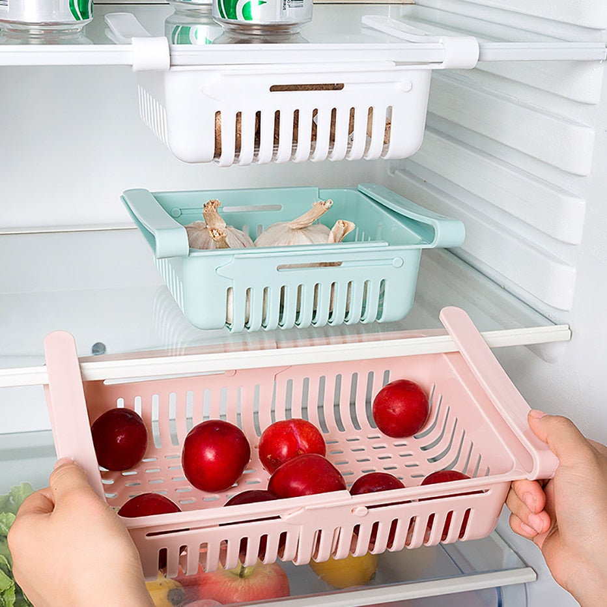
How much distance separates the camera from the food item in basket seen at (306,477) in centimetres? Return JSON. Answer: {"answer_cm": 72.4}
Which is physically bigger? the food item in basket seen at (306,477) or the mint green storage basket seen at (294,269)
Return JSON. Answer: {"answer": "mint green storage basket"}
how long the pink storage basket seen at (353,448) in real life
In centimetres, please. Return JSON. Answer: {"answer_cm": 30.3}
